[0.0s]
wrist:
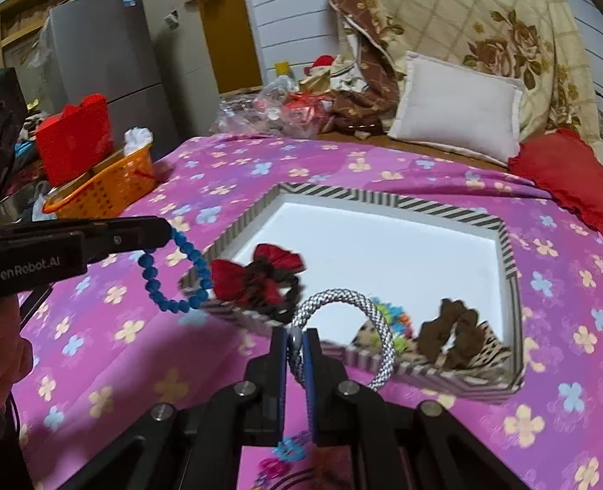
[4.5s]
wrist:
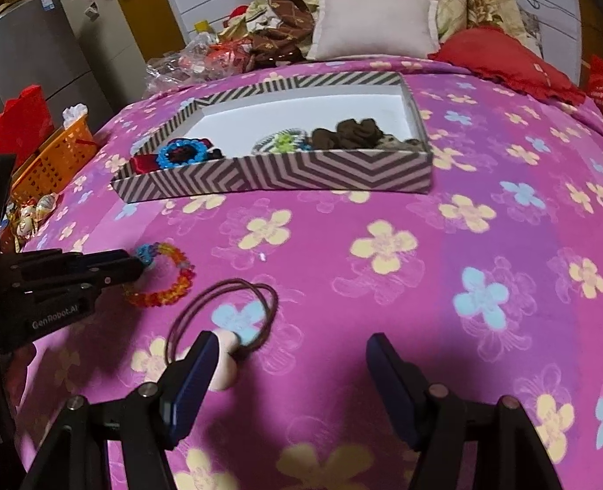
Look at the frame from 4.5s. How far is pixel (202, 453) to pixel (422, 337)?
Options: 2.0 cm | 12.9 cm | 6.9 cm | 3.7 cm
12.9 cm
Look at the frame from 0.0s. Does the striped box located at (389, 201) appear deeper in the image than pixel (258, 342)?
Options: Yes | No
Yes
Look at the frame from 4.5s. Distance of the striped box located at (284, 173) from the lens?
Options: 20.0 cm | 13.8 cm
20.0 cm
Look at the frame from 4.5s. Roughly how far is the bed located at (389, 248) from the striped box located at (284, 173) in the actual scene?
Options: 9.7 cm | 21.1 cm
9.7 cm
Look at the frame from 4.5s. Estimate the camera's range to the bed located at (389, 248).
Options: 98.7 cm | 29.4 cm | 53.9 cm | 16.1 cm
16.1 cm
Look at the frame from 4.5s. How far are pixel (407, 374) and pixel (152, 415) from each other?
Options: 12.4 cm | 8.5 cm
8.5 cm
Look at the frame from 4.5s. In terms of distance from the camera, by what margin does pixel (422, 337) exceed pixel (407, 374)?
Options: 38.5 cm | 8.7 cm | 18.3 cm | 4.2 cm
4.2 cm
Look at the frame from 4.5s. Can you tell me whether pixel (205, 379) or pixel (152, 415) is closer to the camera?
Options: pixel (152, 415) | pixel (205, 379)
pixel (152, 415)
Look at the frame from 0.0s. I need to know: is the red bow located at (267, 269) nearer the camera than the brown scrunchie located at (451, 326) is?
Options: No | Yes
No
